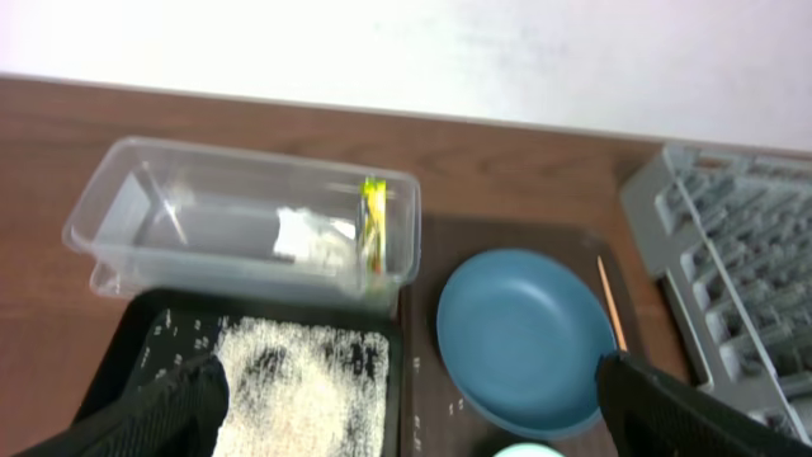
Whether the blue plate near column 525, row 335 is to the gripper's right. Yep
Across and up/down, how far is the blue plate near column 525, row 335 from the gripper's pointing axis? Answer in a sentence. In the gripper's frame, pointing the fingers straight at the blue plate near column 525, row 335 calls for a shift of 13.6cm to the right and 25.3cm down.
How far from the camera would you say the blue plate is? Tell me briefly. About 48.3cm from the camera.
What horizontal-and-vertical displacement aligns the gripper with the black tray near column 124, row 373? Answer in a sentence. The offset is 26.6cm to the left and 21.7cm down.
